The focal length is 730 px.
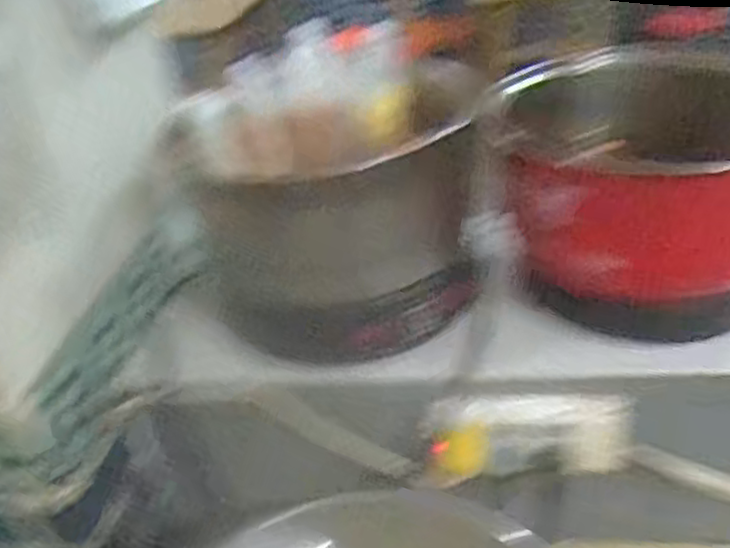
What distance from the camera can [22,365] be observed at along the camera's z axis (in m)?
0.61

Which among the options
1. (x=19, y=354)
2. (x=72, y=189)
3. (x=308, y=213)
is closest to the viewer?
(x=19, y=354)

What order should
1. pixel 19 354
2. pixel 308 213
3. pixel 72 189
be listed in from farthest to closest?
pixel 308 213, pixel 72 189, pixel 19 354

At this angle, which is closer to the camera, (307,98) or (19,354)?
(19,354)

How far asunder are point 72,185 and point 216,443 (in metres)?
0.30

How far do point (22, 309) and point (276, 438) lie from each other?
28.7 centimetres

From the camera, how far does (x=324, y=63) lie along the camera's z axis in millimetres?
773

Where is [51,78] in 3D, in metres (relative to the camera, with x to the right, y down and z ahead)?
(-0.261, -0.163, 0.611)

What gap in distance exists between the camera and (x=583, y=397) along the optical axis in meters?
0.69

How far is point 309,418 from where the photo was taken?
2.512 feet

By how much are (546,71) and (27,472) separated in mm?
625

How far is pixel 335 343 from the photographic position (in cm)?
76.2

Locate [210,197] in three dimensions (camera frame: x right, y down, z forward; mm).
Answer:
(-157, -78, 748)

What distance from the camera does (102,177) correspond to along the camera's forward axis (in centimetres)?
74.5

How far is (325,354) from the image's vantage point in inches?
30.14

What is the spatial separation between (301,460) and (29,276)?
32.5cm

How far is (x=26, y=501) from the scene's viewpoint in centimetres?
63.2

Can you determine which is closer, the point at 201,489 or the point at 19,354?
the point at 19,354

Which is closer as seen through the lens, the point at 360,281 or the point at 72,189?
the point at 72,189

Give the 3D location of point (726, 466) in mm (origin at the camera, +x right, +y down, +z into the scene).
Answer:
(387, 206, 787)

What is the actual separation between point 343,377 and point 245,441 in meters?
0.12

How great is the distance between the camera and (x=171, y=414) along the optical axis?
0.76 m

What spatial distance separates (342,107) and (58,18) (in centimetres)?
27.3
